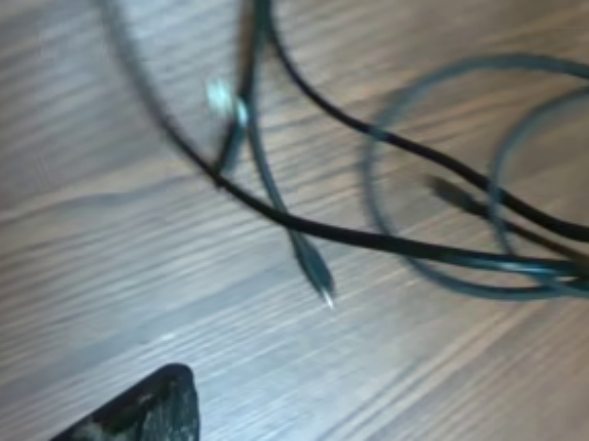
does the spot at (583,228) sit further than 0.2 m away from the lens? Yes
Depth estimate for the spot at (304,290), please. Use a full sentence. From the viewpoint of this photo, the spot at (304,290) is 0.358 m away.
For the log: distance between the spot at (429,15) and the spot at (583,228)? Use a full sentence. Between the spot at (429,15) and the spot at (583,228), the distance is 0.176 m.
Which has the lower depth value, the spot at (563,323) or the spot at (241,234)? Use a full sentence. Comparing the spot at (563,323) with the spot at (241,234), the nearer to the camera is the spot at (241,234).
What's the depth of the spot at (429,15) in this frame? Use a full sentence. Measured from the camera, the spot at (429,15) is 0.340 m away.
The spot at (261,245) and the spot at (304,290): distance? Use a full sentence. distance from the spot at (261,245) to the spot at (304,290) is roughly 0.035 m
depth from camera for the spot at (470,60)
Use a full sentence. The spot at (470,60) has a depth from the camera of 0.353 m.
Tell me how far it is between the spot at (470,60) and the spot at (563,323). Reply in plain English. Straight-line distance, the spot at (470,60) to the spot at (563,323): 0.188 m.
